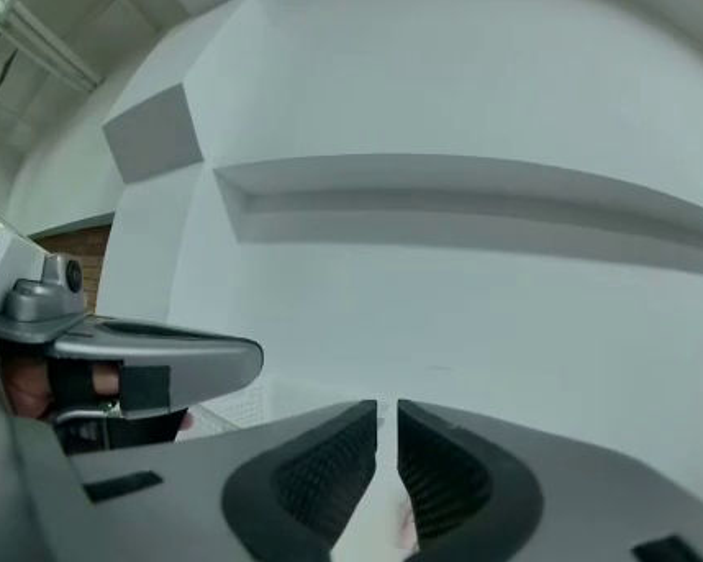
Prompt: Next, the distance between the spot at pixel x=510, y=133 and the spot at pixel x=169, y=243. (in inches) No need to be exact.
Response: Straight line: 32 inches.

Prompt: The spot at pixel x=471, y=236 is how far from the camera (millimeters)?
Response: Approximately 553 millimeters.

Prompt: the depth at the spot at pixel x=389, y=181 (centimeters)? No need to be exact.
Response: 57 centimeters from the camera.

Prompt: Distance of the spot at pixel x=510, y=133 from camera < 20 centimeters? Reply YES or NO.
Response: NO

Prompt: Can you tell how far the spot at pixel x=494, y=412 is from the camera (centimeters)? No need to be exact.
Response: 47 centimeters, roughly.

